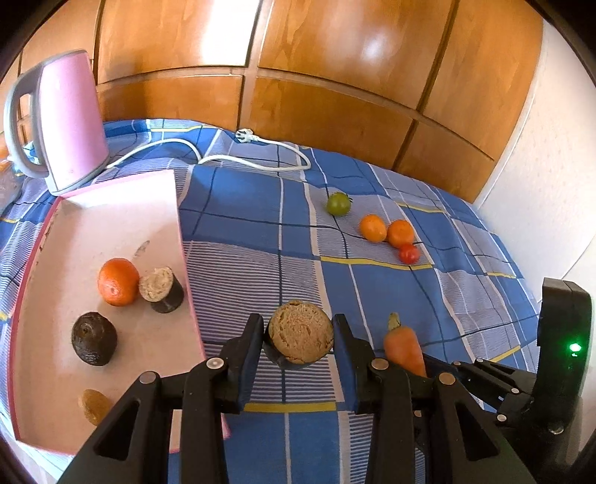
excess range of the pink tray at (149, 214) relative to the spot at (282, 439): 0.107 metres
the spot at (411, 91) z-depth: 0.361 metres
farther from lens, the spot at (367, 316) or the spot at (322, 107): The spot at (322, 107)
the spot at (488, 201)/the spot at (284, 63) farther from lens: The spot at (488, 201)
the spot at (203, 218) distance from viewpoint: 0.247 metres
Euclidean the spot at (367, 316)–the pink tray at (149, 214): 0.264 metres
